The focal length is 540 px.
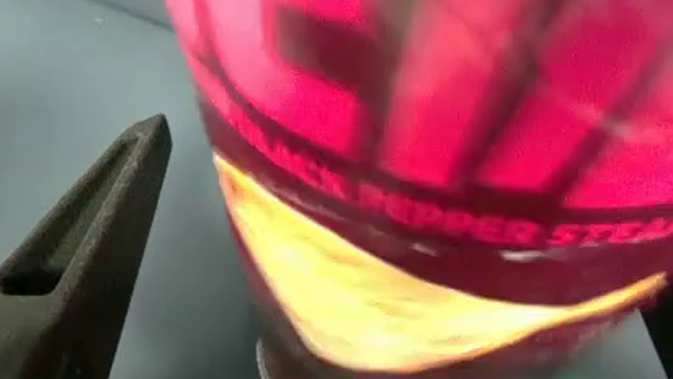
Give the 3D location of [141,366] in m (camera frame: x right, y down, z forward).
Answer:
(-0.061, 0.055, 0.170)

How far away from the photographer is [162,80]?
0.775 feet

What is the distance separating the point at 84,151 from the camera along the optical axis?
21.9cm

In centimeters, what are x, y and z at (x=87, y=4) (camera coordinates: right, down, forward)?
(-12.3, -9.2, 25.7)

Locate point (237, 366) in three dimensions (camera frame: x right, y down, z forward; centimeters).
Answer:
(-3.1, 5.5, 17.2)

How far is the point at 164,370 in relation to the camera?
6.72 inches

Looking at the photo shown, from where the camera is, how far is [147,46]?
9.66 inches

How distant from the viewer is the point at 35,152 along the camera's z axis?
0.711ft

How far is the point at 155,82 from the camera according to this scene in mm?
236

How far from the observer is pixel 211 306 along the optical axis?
0.183 m

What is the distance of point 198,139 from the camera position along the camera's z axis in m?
0.220

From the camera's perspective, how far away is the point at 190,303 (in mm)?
183
